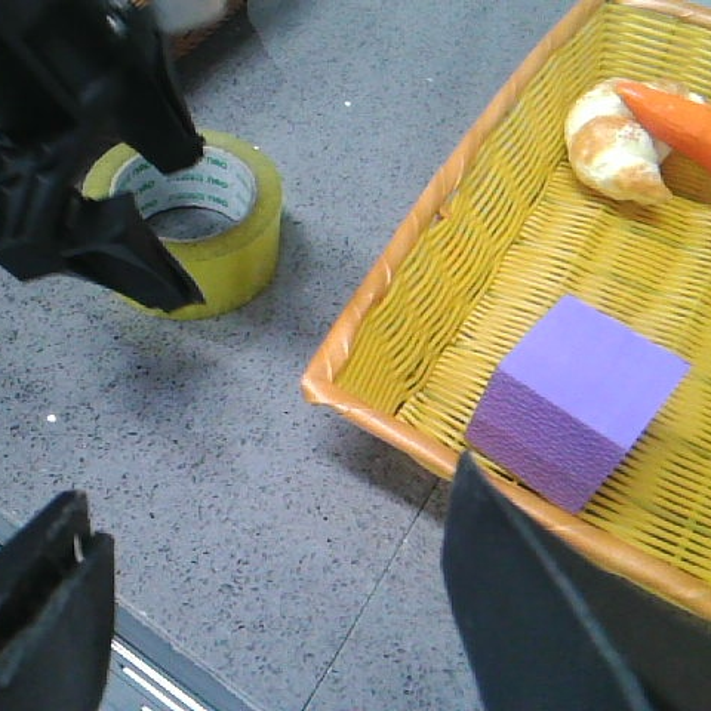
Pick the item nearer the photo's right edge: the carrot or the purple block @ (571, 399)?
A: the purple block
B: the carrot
B
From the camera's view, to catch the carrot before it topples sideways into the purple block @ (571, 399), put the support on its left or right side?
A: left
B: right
A
